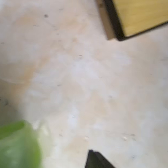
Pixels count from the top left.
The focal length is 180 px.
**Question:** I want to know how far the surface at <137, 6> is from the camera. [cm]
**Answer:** about 22.3 cm

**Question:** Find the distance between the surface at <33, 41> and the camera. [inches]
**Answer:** about 6.5 in

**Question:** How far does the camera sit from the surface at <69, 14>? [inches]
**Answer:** about 7.4 in

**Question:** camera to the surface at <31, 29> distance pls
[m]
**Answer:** about 0.165 m

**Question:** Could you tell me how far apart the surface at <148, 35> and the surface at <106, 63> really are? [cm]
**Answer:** about 6.5 cm

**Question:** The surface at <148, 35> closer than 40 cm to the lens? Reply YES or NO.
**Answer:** YES

